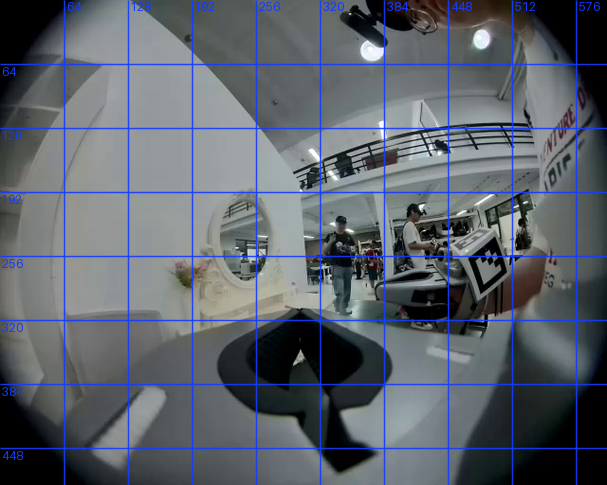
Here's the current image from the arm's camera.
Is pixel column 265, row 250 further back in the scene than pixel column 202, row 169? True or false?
true

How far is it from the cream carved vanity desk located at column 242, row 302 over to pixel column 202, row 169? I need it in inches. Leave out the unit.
32.8

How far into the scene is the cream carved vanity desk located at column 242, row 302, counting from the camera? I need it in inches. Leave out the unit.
29.6

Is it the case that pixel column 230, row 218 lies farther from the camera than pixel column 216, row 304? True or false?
true

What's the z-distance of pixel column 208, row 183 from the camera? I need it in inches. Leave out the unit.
29.7

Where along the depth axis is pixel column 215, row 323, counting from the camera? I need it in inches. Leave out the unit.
21.4

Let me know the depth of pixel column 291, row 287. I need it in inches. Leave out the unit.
44.4

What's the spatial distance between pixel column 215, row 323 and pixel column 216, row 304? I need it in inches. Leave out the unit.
6.4

